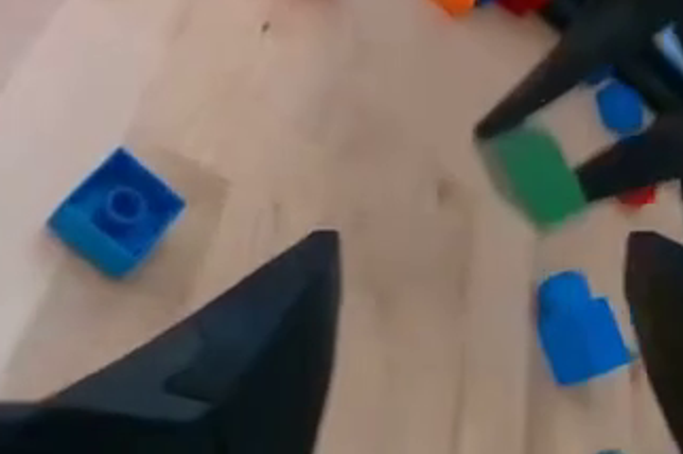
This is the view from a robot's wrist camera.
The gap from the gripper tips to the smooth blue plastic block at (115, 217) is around 17.3 centimetres.
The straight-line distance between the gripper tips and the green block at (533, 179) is 10.3 centimetres.
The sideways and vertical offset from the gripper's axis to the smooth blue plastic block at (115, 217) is 11.5 centimetres left and 4.8 centimetres down.
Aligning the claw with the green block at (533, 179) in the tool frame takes 2.5 centimetres right and 2.4 centimetres down.
